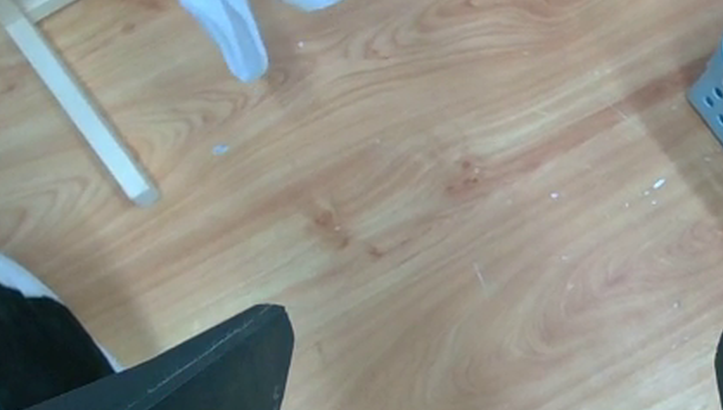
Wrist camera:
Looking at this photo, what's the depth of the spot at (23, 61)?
About 487 millimeters.
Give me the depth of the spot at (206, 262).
About 456 millimeters.
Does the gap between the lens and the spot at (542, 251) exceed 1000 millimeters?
No.
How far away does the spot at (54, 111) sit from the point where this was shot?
About 479 millimeters.
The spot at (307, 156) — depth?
About 469 millimeters.
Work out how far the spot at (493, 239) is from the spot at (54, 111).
About 270 millimeters.
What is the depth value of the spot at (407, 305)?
About 446 millimeters.
